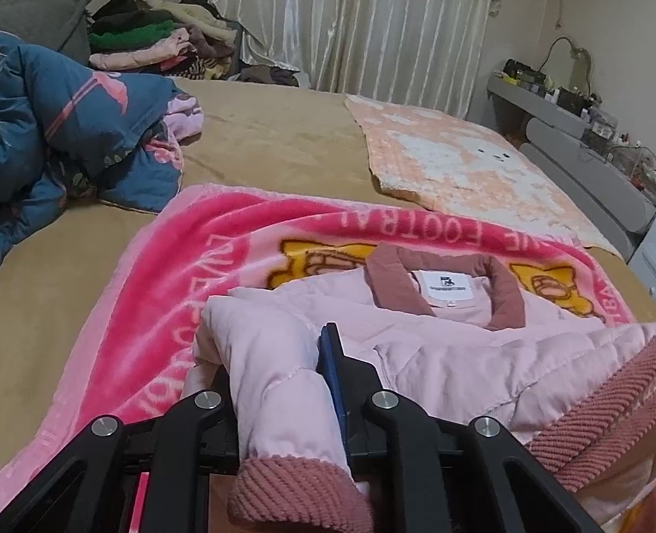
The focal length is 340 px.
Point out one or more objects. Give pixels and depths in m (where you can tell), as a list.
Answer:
- pink jacket [446,350]
- pink blanket [195,258]: 0.429 m
- dark pink collar [507,294]: 0.426 m

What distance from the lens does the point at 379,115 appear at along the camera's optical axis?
1.191 m

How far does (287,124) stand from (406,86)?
185.9 centimetres

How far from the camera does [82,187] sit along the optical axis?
50.1 cm

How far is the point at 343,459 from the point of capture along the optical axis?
6.6cm

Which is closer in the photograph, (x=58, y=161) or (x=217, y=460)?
(x=217, y=460)

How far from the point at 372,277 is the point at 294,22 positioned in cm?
237.7

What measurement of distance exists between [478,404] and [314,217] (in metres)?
0.419

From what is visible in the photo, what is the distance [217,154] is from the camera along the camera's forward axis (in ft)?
2.383

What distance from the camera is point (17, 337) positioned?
11.21 inches

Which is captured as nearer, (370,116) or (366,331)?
(366,331)

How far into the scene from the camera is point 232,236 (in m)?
0.467

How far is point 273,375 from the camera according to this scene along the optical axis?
0.271 ft

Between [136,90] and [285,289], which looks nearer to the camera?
[285,289]

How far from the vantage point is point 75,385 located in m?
0.266

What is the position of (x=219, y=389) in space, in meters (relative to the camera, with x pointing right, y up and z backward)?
(-0.030, -0.035, -0.086)

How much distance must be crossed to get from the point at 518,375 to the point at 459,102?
2792 millimetres

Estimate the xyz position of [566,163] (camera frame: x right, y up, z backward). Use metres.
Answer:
(1.426, 0.579, -1.548)
